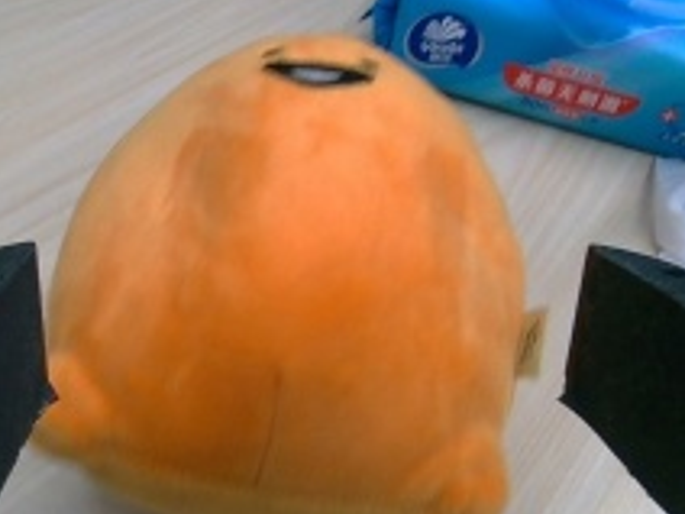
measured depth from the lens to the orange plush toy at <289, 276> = 0.141 m
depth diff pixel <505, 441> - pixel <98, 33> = -0.142 m
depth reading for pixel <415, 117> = 0.174 m
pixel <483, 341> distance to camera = 0.163 m
